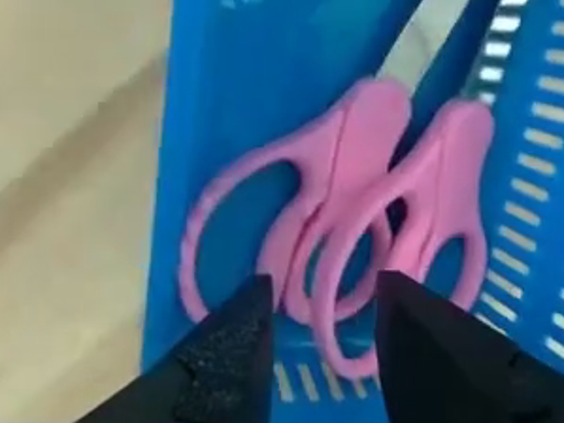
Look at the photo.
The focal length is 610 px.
What's the camera depth reading for the surface at 240,238?
A: 8.5 centimeters
B: 16.3 centimeters

B

The surface at 534,46 from the surface at 57,199, distance?
A: 12.7 centimeters
B: 5.8 centimeters

A

From where this photo was taken, how far away is the surface at 57,199?
A: 6.8 centimeters
B: 32.3 centimeters
C: 14.8 centimeters

C

